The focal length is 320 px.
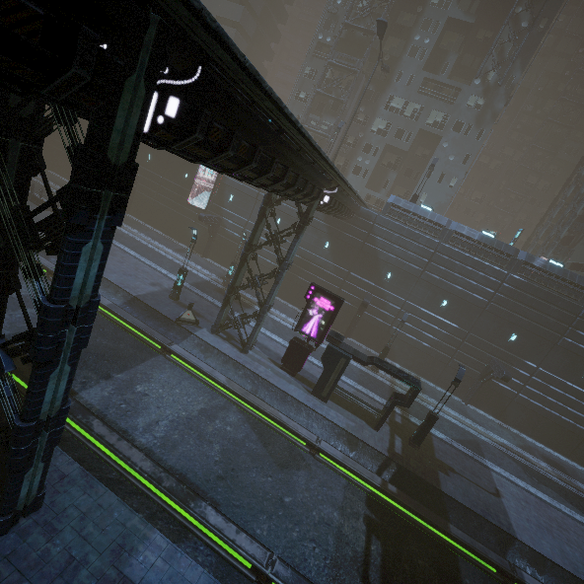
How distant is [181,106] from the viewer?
5837 millimetres

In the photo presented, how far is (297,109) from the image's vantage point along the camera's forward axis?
4404 centimetres

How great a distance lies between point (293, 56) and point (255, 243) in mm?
74566

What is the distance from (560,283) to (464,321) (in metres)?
7.88

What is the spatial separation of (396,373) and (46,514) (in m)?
16.0

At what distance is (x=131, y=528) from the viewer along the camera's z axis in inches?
363

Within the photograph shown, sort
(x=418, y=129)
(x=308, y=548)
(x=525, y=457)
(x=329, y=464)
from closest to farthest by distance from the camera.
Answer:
(x=308, y=548)
(x=329, y=464)
(x=525, y=457)
(x=418, y=129)

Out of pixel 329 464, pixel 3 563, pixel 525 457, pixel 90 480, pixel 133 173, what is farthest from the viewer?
pixel 525 457

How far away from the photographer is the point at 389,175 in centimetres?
4304

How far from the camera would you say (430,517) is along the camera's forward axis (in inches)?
598

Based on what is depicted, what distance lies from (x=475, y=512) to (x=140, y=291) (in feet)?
77.8

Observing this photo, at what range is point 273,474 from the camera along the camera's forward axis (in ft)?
47.3

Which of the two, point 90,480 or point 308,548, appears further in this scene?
point 308,548

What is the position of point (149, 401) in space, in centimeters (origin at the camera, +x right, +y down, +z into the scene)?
(-686, 524, 1514)

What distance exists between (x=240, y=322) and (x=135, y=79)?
630 inches

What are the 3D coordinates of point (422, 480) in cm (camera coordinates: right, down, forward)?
(692, 1001, 1695)

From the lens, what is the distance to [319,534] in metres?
12.8

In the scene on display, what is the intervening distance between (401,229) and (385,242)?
5.80 ft

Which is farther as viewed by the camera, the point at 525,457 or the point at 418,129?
the point at 418,129

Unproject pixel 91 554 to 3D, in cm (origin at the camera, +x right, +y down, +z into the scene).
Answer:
(-527, 689, 829)

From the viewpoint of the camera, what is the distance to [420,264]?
28908 mm

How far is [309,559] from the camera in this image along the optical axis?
1173 centimetres

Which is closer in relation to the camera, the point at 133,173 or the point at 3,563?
the point at 133,173
